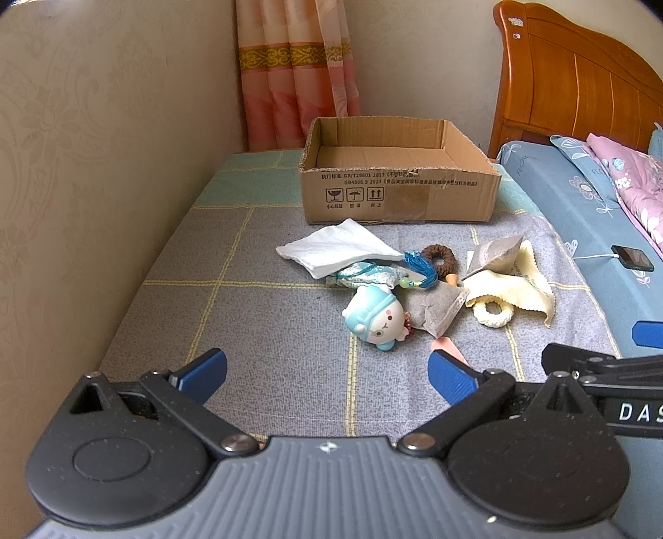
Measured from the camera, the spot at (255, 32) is 0.593 m away.
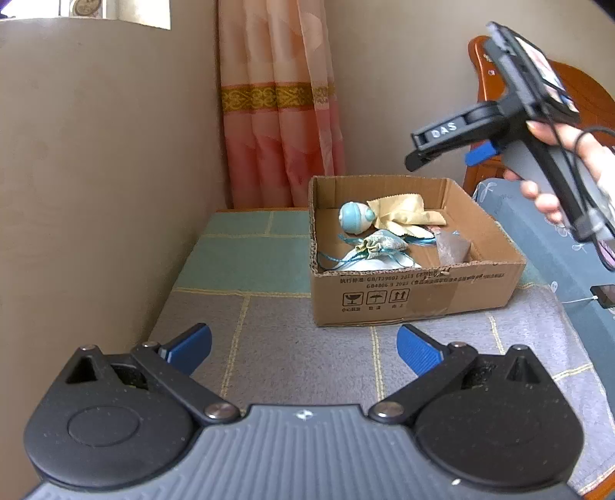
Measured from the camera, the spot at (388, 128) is 1.042 m away.
